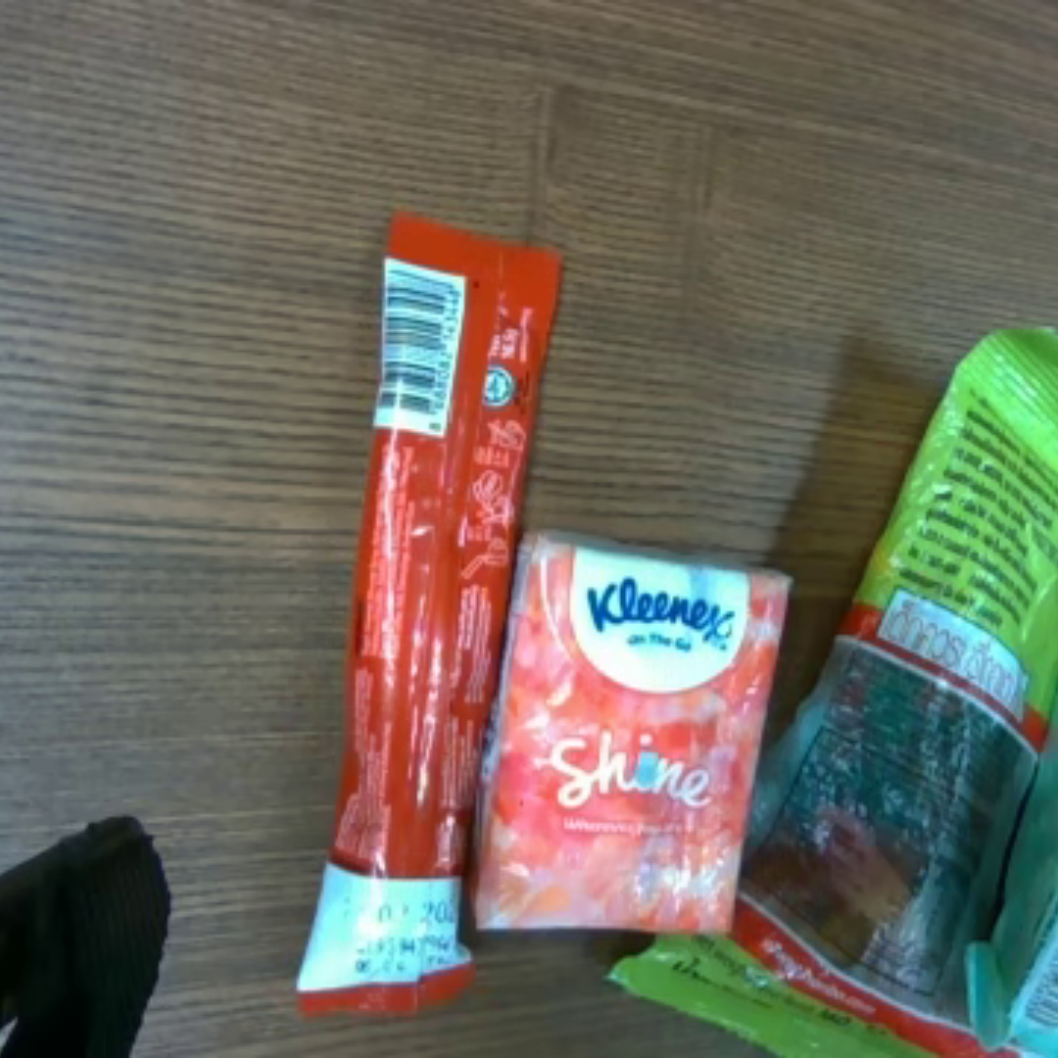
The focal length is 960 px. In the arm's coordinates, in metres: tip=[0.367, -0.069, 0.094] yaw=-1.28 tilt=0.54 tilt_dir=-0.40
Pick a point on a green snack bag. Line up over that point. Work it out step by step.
Green snack bag: pixel (897, 765)
Where the gripper would land: (465, 684)
Error right in the picture ≈ 0.092 m
Error up in the picture ≈ -0.022 m
Picture right, in the arm's axes = (cos(yaw), sin(yaw)) = (cos(-1.28), sin(-1.28)) = (0.287, -0.958)
Picture up, in the arm's axes = (-sin(yaw), cos(yaw)) = (0.958, 0.287)
Move = error right × picture right + error up × picture up = 0.092 × (0.287, -0.958) + (-0.022) × (0.958, 0.287) = (0.005, -0.094) m
Target = tip + move = (0.367, -0.069) + (0.005, -0.094) = (0.372, -0.163) m
Length of the move = √(0.005² + (-0.094)²) = 0.094 m
Lined up before the move (within 0.02 m)? 0.094 ≥ 0.02, so no
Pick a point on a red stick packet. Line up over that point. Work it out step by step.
Red stick packet: pixel (468, 310)
Where the gripper would land: (465, 684)
Error right in the picture ≈ 0.002 m
Error up in the picture ≈ 0.072 m
Picture right, in the arm's axes = (cos(yaw), sin(yaw)) = (cos(-1.28), sin(-1.28)) = (0.287, -0.958)
Picture up, in the arm's axes = (-sin(yaw), cos(yaw)) = (0.958, 0.287)
Move = error right × picture right + error up × picture up = 0.002 × (0.287, -0.958) + 0.072 × (0.958, 0.287) = (0.070, 0.019) m
Target = tip + move = (0.367, -0.069) + (0.070, 0.019) = (0.437, -0.050) m
Length of the move = √(0.070² + 0.019²) = 0.073 m
Lined up before the move (within 0.02 m)? 0.073 ≥ 0.02, so no
